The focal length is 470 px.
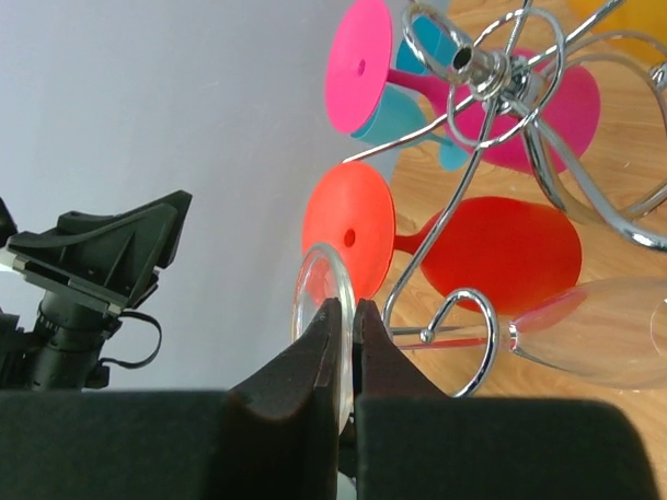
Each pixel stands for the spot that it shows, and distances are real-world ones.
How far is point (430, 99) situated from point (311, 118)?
55.5cm

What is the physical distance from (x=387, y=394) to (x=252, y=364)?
0.873 m

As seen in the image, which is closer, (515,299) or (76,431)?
(76,431)

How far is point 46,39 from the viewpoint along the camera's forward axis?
63.5cm

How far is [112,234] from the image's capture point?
1.222 ft

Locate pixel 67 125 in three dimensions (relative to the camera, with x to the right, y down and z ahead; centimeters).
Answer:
(-36.4, -17.2, 67.5)

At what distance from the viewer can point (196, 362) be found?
0.864 m

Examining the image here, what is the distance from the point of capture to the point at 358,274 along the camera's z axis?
0.225 m

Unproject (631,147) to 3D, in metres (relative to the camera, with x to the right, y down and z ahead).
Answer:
(0.300, -0.104, 0.446)

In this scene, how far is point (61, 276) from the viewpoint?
370 mm

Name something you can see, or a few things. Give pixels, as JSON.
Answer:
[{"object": "wine glass", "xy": [634, 333]}]

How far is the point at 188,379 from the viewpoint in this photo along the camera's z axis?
0.868 m

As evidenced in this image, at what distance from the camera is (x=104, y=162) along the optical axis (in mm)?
706

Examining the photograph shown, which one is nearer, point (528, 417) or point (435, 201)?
point (528, 417)

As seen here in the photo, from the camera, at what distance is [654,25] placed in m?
0.215

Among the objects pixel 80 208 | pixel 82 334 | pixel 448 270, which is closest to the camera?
pixel 448 270

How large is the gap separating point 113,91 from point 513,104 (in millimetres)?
653
